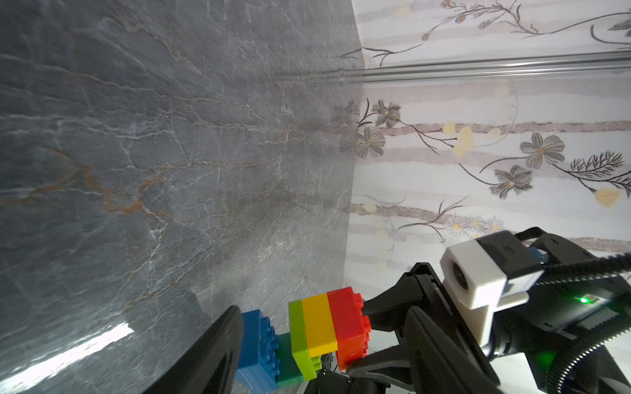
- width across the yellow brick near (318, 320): 1.9 cm
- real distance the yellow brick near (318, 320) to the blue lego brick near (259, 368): 4.5 cm
